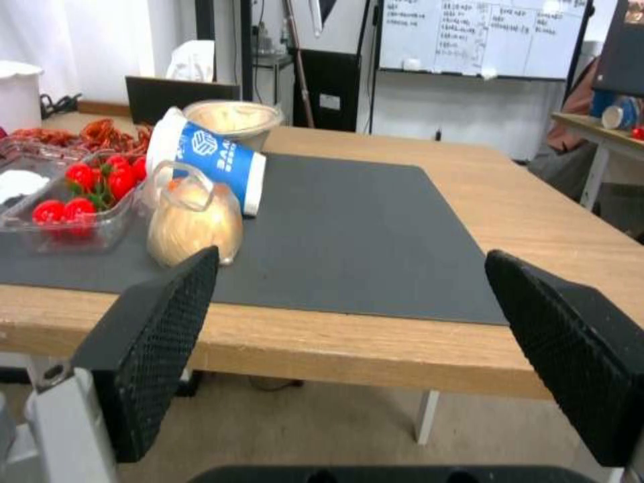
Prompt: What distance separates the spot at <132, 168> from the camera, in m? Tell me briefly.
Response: Roughly 0.411 metres.

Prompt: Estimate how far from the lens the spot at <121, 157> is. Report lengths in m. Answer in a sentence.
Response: The spot at <121, 157> sits about 0.425 metres away.

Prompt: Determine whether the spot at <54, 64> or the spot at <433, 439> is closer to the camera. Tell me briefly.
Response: The spot at <54, 64>, I think.

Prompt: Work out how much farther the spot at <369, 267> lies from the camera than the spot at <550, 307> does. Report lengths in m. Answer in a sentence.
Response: It's 0.215 metres deeper.

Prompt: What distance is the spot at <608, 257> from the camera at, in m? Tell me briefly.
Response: Somewhere near 0.339 metres.

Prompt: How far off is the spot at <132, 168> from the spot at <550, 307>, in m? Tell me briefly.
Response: 0.449 metres

